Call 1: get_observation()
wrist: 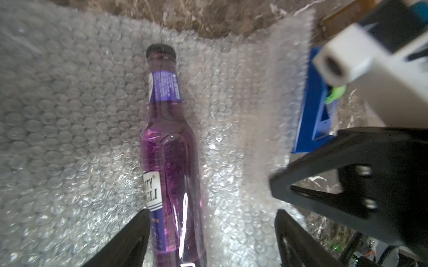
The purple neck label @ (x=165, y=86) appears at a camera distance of 5.5 inches.
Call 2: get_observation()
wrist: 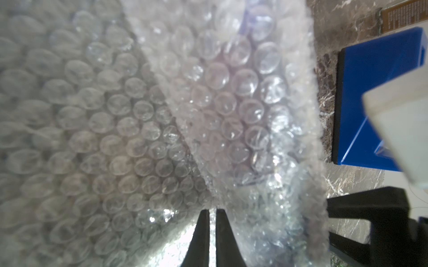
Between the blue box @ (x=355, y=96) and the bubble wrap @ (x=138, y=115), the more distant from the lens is the blue box.
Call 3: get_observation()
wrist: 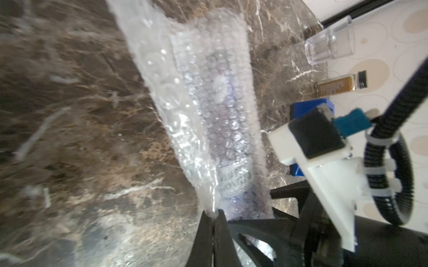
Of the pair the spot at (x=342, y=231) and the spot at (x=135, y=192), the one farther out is the spot at (x=135, y=192).
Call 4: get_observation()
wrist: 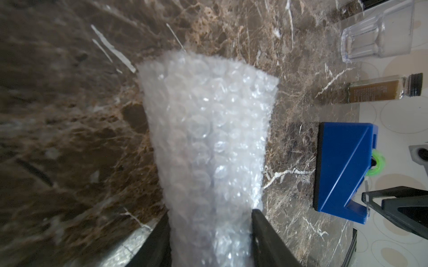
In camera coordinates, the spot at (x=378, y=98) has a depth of 13.0 inches.
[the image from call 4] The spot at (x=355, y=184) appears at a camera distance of 9.1 inches.
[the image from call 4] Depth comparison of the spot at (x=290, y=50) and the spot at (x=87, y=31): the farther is the spot at (x=290, y=50).
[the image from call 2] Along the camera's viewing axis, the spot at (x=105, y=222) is 2.9 inches out.
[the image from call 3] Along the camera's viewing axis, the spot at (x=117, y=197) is 4.9 inches out.
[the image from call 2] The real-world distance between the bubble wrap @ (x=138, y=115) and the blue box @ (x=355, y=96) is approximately 9.8 inches.
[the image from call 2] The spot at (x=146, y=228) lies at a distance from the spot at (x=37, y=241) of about 1.7 inches.
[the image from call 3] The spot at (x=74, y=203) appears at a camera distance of 4.3 inches.
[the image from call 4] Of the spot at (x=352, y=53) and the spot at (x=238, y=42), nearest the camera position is the spot at (x=238, y=42).
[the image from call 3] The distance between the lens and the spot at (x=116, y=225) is 4.9 inches.
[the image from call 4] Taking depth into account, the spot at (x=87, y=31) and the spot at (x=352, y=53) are 17.4 inches apart.
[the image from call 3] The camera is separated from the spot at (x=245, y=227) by 5.8 inches.
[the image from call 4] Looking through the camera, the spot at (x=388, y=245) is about 20.2 inches away.
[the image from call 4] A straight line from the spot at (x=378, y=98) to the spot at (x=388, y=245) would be 20.7 inches long.
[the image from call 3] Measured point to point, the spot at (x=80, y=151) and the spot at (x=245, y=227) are 6.1 inches apart.
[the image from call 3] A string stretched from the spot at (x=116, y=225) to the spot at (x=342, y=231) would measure 6.7 inches.
